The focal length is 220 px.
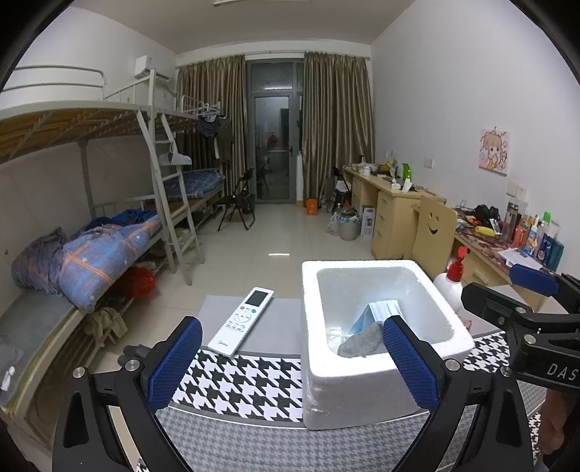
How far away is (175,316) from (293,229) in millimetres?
1842

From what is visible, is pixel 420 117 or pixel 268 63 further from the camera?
pixel 268 63

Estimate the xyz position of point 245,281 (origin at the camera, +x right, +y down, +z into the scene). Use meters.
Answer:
(-0.387, 0.240, 1.845)

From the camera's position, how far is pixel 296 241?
8.357 feet

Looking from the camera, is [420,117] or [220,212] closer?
[420,117]

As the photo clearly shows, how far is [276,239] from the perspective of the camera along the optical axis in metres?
2.594

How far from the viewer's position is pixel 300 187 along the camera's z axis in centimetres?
372.6

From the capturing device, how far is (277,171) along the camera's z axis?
370.1cm

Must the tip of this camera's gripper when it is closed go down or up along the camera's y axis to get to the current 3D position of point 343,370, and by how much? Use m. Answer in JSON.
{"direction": "down", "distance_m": 0.058}

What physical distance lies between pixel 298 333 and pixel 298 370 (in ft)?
0.275

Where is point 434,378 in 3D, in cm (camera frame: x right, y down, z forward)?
(5.2, 4.6, 6.0)

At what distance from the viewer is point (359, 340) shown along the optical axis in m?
0.288

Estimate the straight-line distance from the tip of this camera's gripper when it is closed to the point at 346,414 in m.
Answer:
0.172

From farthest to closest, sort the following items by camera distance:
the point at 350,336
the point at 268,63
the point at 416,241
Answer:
the point at 268,63
the point at 416,241
the point at 350,336

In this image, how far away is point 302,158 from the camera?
3.440 m

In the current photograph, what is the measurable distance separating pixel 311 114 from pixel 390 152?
138.5 cm

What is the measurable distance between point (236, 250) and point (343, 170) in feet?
6.884

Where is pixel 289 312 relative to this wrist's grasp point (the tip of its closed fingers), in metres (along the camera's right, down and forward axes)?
(-0.005, 0.087, 0.317)

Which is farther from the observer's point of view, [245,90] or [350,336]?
[245,90]

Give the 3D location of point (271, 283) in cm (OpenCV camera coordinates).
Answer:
(-16.5, 24.8, 183.5)

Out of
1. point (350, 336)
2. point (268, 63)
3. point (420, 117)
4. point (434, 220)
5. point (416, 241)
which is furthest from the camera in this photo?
point (268, 63)

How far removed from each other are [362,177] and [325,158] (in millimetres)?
1230

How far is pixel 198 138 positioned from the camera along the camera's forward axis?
126.03 inches

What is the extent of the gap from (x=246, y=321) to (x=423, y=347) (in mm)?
360

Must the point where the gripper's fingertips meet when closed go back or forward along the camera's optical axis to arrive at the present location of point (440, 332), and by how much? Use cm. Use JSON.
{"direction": "forward", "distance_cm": 7.1}

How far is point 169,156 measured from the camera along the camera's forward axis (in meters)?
1.576

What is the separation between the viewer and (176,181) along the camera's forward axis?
279.9cm
